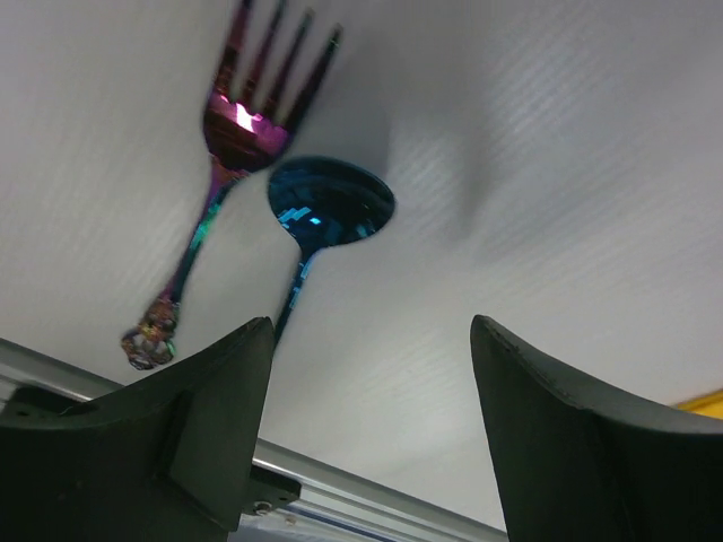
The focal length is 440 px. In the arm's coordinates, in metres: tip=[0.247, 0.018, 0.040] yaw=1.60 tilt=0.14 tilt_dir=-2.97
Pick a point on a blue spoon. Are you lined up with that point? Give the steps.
Blue spoon: at (330, 201)
Going straight down, the gripper lands at: (372, 269)
Error right in the picture ≈ -0.013 m
Error up in the picture ≈ 0.035 m
Picture right, in the arm's axes = (cos(yaw), sin(yaw)) = (cos(1.60), sin(1.60)) = (-0.029, 1.000)
Picture up, in the arm's axes = (-sin(yaw), cos(yaw)) = (-1.000, -0.029)
Move = error right · picture right + error up · picture up = -0.013 · (-0.029, 1.000) + 0.035 · (-1.000, -0.029) = (-0.035, -0.014) m
Goal = tip + move = (0.247, 0.018) + (-0.035, -0.014) = (0.212, 0.004) m
Length of the move = √((-0.035)² + (-0.014)²) = 0.038 m
Lined up (within 0.02 m)? 0.038 ≥ 0.02, so no
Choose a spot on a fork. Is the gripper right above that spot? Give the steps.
Fork: at (254, 112)
Going straight down, the gripper lands at: (372, 269)
Error right in the picture ≈ -0.033 m
Error up in the picture ≈ 0.063 m
Picture right, in the arm's axes = (cos(yaw), sin(yaw)) = (cos(1.60), sin(1.60)) = (-0.029, 1.000)
Picture up, in the arm's axes = (-sin(yaw), cos(yaw)) = (-1.000, -0.029)
Move = error right · picture right + error up · picture up = -0.033 · (-0.029, 1.000) + 0.063 · (-1.000, -0.029) = (-0.062, -0.035) m
Goal = tip + move = (0.247, 0.018) + (-0.062, -0.035) = (0.185, -0.017) m
Length of the move = √((-0.062)² + (-0.035)²) = 0.071 m
Lined up (within 0.02 m)? 0.071 ≥ 0.02, so no
